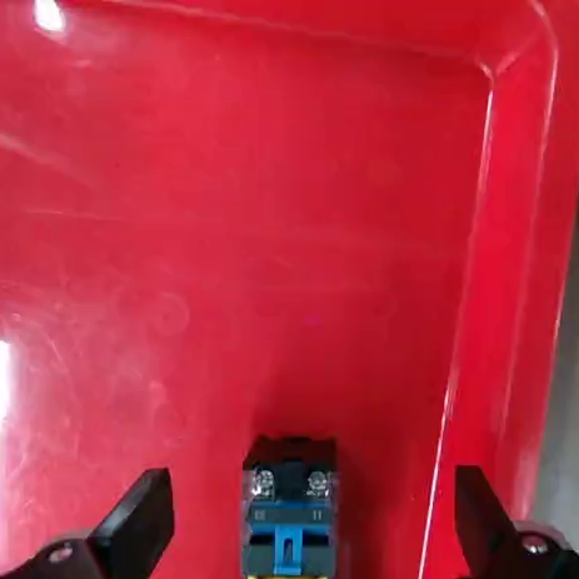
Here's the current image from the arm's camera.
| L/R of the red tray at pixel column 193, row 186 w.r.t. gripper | left |
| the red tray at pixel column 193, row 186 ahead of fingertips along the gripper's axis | 35 millimeters |
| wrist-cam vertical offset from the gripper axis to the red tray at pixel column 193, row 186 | 94 millimeters up |
